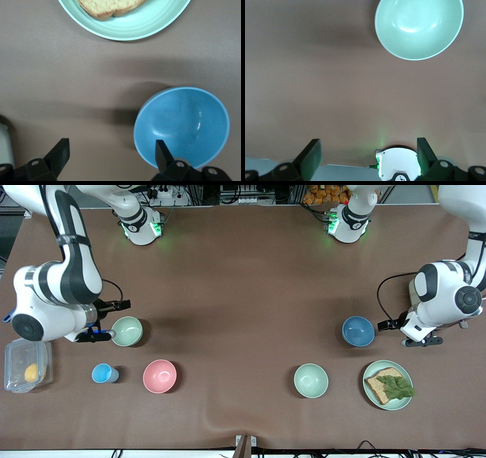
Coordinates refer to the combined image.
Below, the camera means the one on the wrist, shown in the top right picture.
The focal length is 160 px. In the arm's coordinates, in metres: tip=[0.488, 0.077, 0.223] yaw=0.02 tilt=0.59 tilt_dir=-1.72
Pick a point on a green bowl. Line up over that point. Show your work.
Green bowl: at (419, 19)
Spot straight below the gripper: (385, 41)
Offset right in the image ≈ 0.061 m
Offset up in the image ≈ 0.048 m
Image right, in the arm's axes = (cos(yaw), sin(yaw)) = (cos(0.02), sin(0.02)) = (1.000, 0.020)
Image up, in the arm's axes = (-sin(yaw), cos(yaw)) = (-0.020, 1.000)
Move = offset right × image right + offset up × image up = 0.061 × (1.000, 0.020) + 0.048 × (-0.020, 1.000) = (0.060, 0.049) m
Target = tip + move = (0.488, 0.077) + (0.060, 0.049) = (0.548, 0.126) m
Distance to move = √(0.060² + 0.049²) = 0.077 m
Lined up to begin with (within 0.02 m)? 0.077 ≥ 0.02, so no
